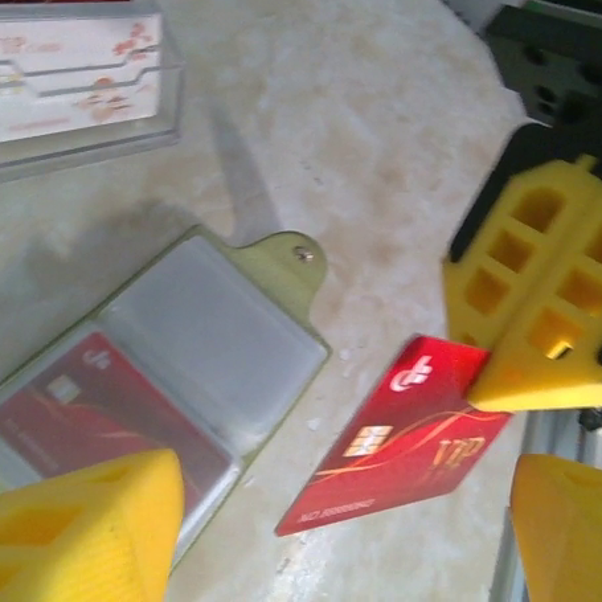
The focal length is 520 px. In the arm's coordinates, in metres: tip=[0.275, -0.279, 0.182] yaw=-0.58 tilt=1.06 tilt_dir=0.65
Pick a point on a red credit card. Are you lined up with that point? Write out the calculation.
Red credit card: at (91, 410)
Going straight down, the gripper lands at: (298, 491)
Offset right in the image: about -0.031 m
Offset up in the image: about 0.044 m
Image right, in the arm's axes = (cos(yaw), sin(yaw)) = (cos(-0.58), sin(-0.58)) = (0.836, -0.548)
Image up, in the arm's axes = (-sin(yaw), cos(yaw)) = (0.548, 0.836)
Move = offset right * image right + offset up * image up = -0.031 * (0.836, -0.548) + 0.044 * (0.548, 0.836) = (-0.002, 0.054) m
Goal = tip + move = (0.275, -0.279) + (-0.002, 0.054) = (0.273, -0.225) m
Distance to move = sqrt((-0.002)^2 + 0.054^2) = 0.054 m
Lined up (within 0.02 m)? 0.054 >= 0.02, so no
